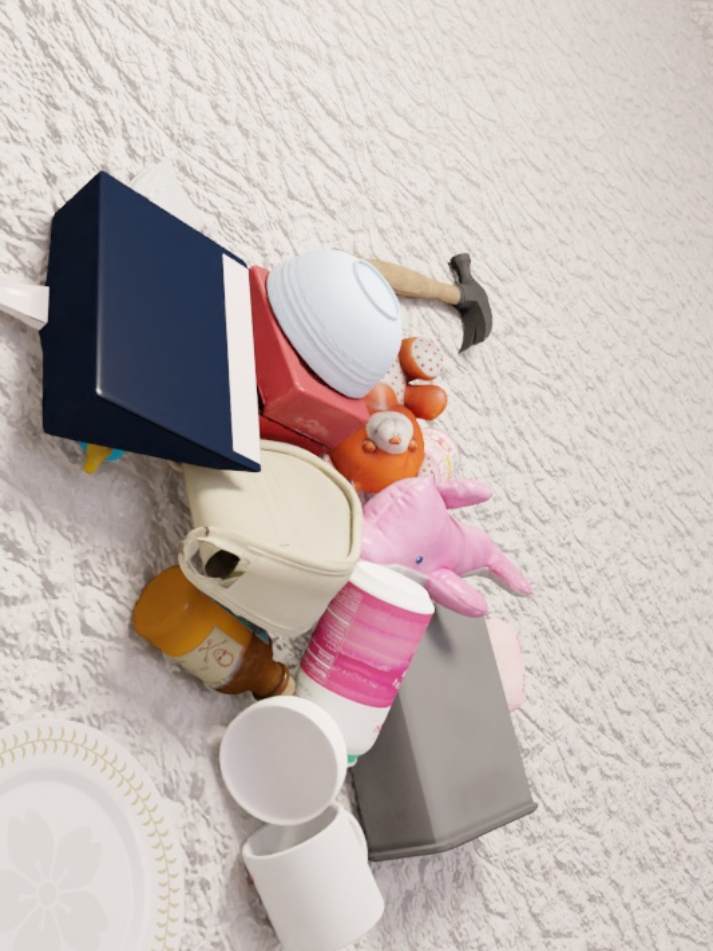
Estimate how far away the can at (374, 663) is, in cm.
107.9
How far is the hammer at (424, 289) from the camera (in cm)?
147.5
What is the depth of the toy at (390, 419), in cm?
126.5
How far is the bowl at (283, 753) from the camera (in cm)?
102.5
